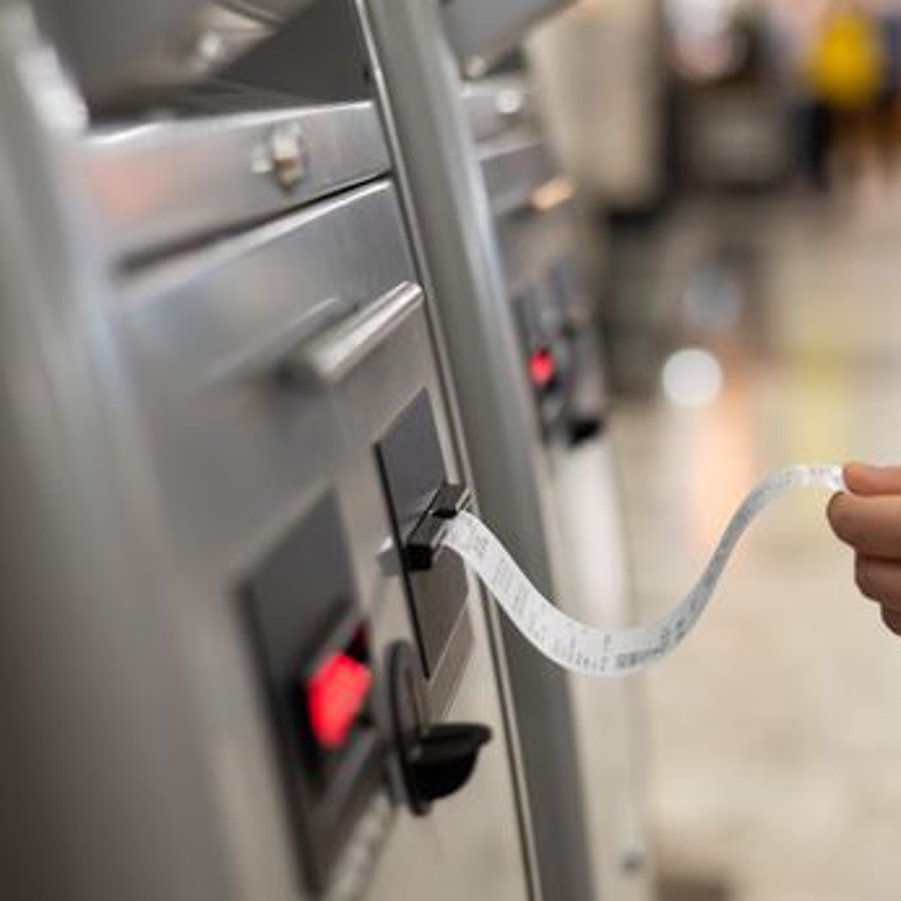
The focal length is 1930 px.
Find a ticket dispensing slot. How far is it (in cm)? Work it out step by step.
Position in the image: (423, 540)
Endpoints: (410, 404), (449, 693)
Size in pixels = √((449 - 410)² + (693 - 404)²) = 292 px
True size ≈ 9.9 cm
Distance from the camera = focal length × true size / size in pixels = 1930 × 9.9 / 292 = 65.4 cm
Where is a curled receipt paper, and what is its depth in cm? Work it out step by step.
Position in the image: (615, 641)
Endpoints: (511, 615), (839, 490)
Size in pixels = √((839 - 511)² + (615 - 490)²) = 351 px
True size ≈ 12.2 cm
Distance from the camera = focal length × true size / size in pixels = 1930 × 12.2 / 351 = 67.1 cm
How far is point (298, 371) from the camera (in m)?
0.556
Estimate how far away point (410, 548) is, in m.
0.633
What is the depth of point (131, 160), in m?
0.508
